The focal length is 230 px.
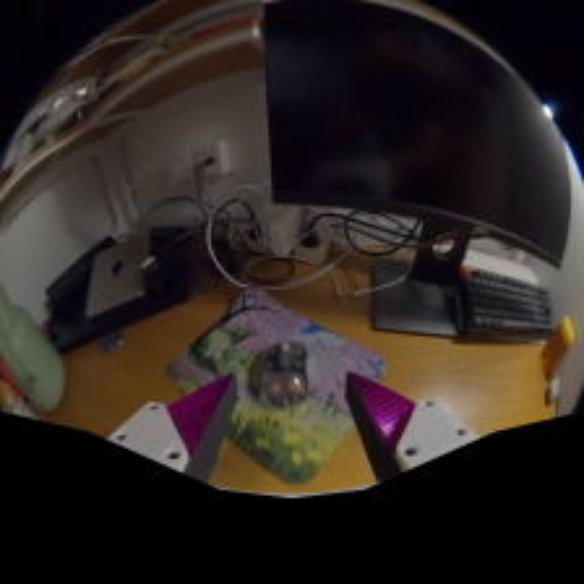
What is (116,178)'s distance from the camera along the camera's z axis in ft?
1.698

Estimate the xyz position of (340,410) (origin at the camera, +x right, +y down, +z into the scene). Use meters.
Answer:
(0.060, 0.149, 0.252)

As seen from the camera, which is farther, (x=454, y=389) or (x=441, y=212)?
(x=454, y=389)

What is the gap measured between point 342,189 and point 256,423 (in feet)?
0.978

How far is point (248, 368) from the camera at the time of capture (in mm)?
303

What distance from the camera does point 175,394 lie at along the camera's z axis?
269 mm

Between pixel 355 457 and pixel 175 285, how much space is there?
0.418 m

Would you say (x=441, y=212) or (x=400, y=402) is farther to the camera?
(x=441, y=212)

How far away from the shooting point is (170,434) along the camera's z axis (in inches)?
2.97

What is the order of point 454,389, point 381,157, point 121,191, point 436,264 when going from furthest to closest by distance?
point 121,191, point 436,264, point 454,389, point 381,157

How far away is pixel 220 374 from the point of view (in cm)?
29.7

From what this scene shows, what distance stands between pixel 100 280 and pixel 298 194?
0.490 m

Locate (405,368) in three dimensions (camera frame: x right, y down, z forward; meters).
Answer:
(0.163, 0.112, 0.287)

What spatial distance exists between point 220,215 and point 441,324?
567 millimetres

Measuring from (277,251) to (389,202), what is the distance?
25.1 cm

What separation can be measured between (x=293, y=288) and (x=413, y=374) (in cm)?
26.0

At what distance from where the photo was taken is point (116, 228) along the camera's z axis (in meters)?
0.628

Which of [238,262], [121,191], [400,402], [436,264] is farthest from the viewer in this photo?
[121,191]

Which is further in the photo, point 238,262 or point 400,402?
point 238,262

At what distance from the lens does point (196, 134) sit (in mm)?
446

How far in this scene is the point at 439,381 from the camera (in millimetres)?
261

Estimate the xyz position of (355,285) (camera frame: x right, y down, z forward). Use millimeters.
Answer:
(121, -11, 423)

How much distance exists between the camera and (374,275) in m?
0.429
